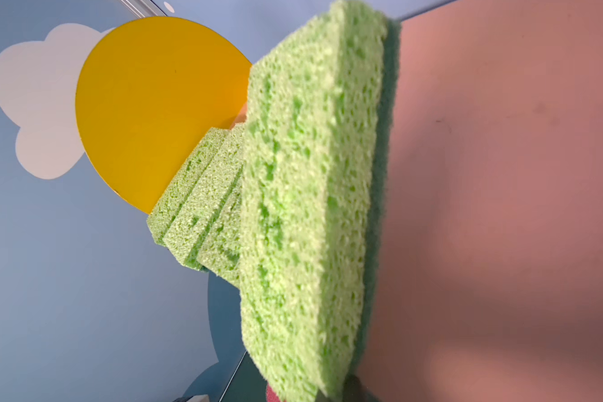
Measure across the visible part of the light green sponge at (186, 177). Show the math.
Real size: about 11.7 cm
Endpoints: (152, 234), (216, 128)
Apparent size = sqrt((216 - 152)^2 + (234 - 128)^2) = 124 px
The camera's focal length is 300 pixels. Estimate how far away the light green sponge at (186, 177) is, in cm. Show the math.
Depth = focal length * real size / apparent size = 300 * 11.7 / 124 = 28.3 cm
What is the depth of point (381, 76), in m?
0.078
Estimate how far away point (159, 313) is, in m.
0.717
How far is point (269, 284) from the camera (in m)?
0.107
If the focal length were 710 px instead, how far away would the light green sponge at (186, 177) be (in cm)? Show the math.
Depth = focal length * real size / apparent size = 710 * 11.7 / 124 = 67.0 cm
